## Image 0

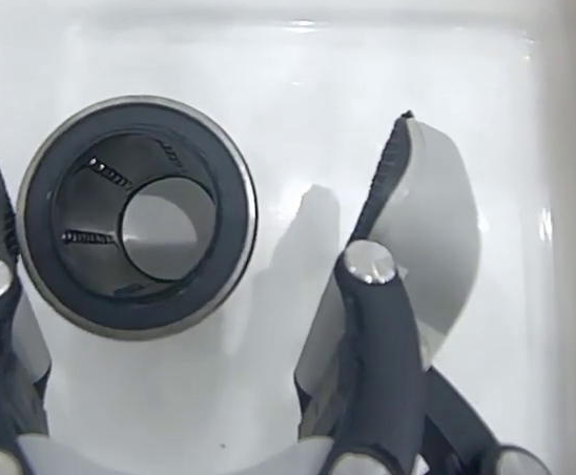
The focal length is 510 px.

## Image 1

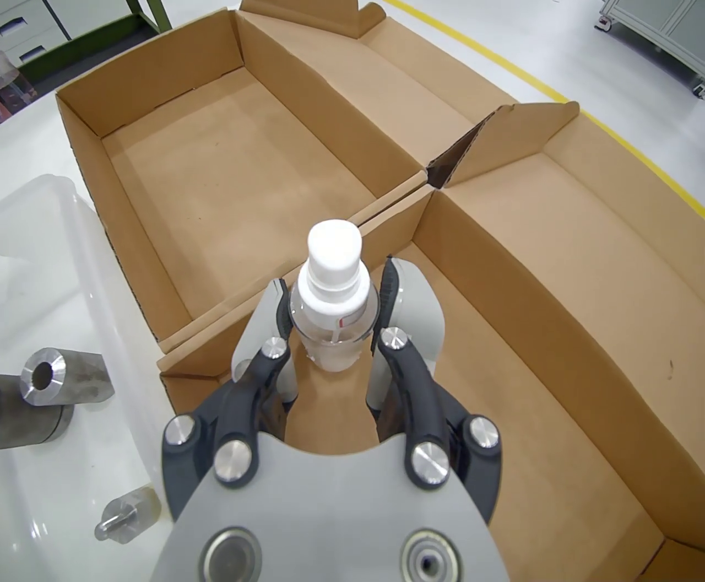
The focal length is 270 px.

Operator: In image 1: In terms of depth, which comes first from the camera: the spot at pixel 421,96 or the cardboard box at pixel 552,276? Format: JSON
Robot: {"result": "cardboard box at pixel 552,276"}
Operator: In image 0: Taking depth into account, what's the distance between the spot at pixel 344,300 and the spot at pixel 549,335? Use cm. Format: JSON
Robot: {"result_cm": 11.7}
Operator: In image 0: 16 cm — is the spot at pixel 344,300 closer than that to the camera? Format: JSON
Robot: {"result": true}
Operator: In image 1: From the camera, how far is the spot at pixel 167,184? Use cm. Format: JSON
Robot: {"result_cm": 26.7}
